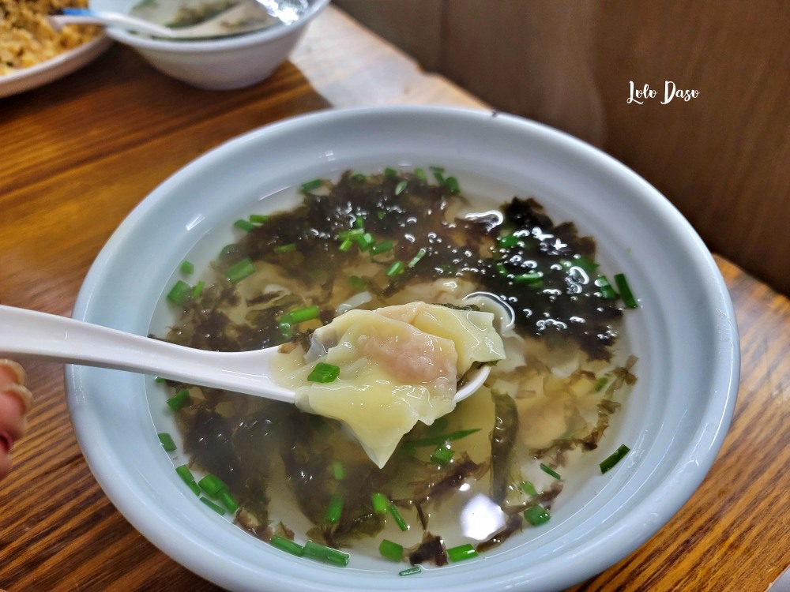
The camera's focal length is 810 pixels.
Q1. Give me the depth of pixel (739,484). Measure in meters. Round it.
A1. roughly 0.24 m

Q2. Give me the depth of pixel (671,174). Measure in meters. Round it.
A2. roughly 0.33 m

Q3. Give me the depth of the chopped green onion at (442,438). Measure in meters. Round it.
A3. roughly 0.26 m

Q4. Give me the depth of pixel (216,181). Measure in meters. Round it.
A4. roughly 0.30 m

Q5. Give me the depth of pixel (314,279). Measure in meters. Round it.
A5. roughly 0.30 m

